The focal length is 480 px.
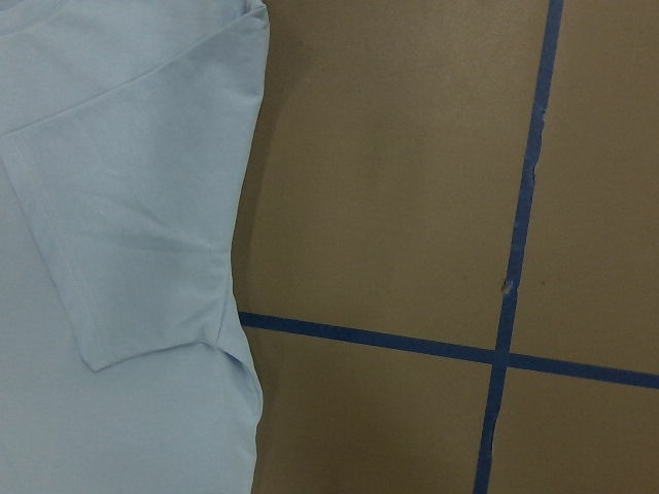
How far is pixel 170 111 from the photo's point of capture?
342mm

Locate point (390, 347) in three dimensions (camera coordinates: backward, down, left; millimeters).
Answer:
(-335, 72, -42)

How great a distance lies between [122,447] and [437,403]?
0.733ft

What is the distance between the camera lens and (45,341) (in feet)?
1.100

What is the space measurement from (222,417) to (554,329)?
0.240 meters

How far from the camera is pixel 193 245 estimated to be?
1.106 feet

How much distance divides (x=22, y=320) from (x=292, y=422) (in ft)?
0.672

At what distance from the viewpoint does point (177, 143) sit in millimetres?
341

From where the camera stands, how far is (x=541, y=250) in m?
0.335

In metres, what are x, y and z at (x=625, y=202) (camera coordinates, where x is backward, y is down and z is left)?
(-0.334, -0.030, -0.207)

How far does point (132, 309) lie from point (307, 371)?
0.428ft

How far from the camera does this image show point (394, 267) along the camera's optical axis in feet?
1.104

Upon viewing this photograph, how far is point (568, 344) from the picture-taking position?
13.11 inches

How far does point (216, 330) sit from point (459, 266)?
0.176m

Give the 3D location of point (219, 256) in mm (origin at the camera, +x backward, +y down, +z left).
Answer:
(-337, 8, 79)

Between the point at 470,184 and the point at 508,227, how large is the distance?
0.041 meters

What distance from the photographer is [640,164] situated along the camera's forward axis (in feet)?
1.096

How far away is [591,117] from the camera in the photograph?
1.103ft
